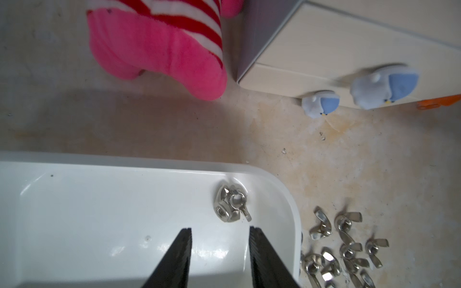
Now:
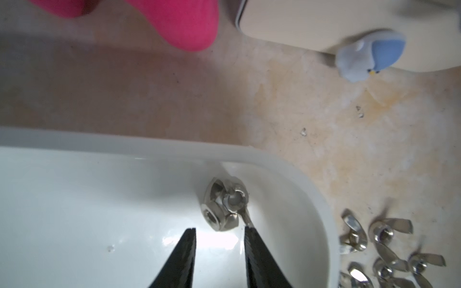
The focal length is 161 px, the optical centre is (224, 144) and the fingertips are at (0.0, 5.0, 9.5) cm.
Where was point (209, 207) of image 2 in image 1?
[220, 204]
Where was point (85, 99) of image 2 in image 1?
[134, 131]
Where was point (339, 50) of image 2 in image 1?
[303, 98]
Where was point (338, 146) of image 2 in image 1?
[309, 160]
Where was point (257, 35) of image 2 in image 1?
[250, 88]
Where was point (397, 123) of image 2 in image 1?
[349, 143]
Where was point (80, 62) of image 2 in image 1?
[132, 106]
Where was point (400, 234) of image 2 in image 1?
[356, 224]
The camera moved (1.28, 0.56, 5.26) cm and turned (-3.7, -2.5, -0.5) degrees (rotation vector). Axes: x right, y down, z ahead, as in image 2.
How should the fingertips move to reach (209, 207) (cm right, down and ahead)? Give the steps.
In image 1: (220, 204)
Lens distortion: small
With the camera's turn undone = (220, 204) rotated by (3.7, 2.5, 0.5) degrees = (227, 192)
Disparity in x = 227 - 209 = 18 px
Pixels from centre = 227 - 224 = 3 px
Depth = (focal length * move right - pixels from centre * move ahead) / disparity = (161 * 1.28 - 3 * 5.26) / 18 = (206.08 - 15.78) / 18 = 190.3 / 18 = 10.6 cm
Right of the camera: about -1.0 cm
Down from the camera: about 3.9 cm
From the fingertips = (right, down, depth) - fingertips = (-1.0, 3.9, 10.6) - (0.0, 5.0, 9.5) = (-1.0, -1.1, 1.1) cm
Is that point where the fingertips would close? maybe
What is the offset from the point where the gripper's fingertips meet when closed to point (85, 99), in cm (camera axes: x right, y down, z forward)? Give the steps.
In image 1: (134, 131)
Lens distortion: small
With the camera's turn undone = (134, 131) rotated by (3.7, 2.5, 0.5) degrees = (143, 120)
Disparity in x = 143 - 85 = 58 px
Pixels from centre = 143 - 224 = -81 px
Depth = (focal length * move right - pixels from centre * move ahead) / disparity = (161 * 1.28 - (-81) * 5.26) / 58 = (206.08 - (-426.06)) / 58 = 632.14 / 58 = 10.9 cm
Right of the camera = (x - centre x) * depth / focal length = (85 - 224) * 10.9 / 161 = -9.4 cm
Down from the camera = (y - centre y) * depth / focal length = (99 - 144) * 10.9 / 161 = -3.0 cm
From the fingertips = (right, down, depth) - fingertips = (-9.4, -3.0, 10.9) - (0.0, 5.0, 9.5) = (-9.4, -8.0, 1.4) cm
Is that point where the fingertips would close? no
